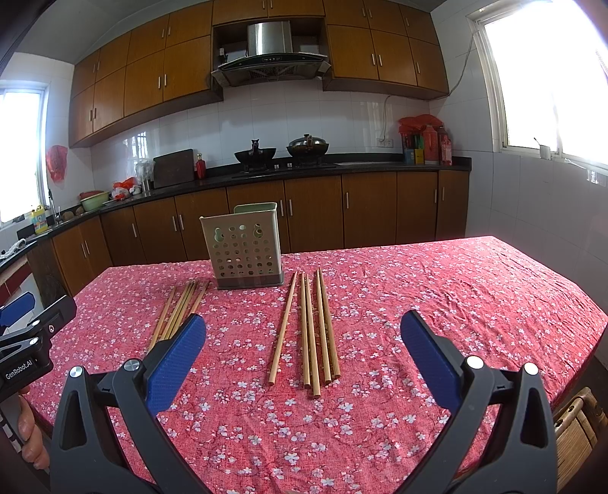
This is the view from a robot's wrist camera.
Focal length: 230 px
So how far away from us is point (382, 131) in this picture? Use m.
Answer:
1.906 m
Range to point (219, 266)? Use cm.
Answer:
40.6 cm
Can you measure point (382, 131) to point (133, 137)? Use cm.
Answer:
239.5 cm
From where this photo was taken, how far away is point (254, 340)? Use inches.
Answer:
11.5 in
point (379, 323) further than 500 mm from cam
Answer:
no
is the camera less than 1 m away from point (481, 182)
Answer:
no
